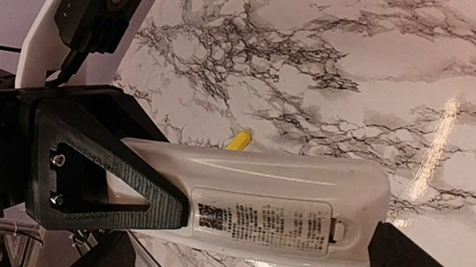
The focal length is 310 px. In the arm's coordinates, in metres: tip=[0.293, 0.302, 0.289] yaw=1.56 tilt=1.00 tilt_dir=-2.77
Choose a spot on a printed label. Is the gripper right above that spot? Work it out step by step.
Printed label: pixel (290, 226)
Spot straight below the gripper: (277, 243)
Gap right in the image ≈ 0.006 m
Gap up in the image ≈ 0.007 m
Image right, in the arm's axes = (cos(yaw), sin(yaw)) = (cos(1.56), sin(1.56)) = (0.011, 1.000)
Image up, in the arm's axes = (-sin(yaw), cos(yaw)) = (-1.000, 0.011)
Move = gap right * image right + gap up * image up = 0.006 * (0.011, 1.000) + 0.007 * (-1.000, 0.011) = (-0.007, 0.006) m
Goal = tip + move = (0.293, 0.302) + (-0.007, 0.006) = (0.286, 0.308) m
Length of the move = sqrt((-0.007)^2 + 0.006^2) = 0.009 m
Lined up (within 0.02 m)? 0.009 < 0.02, so yes
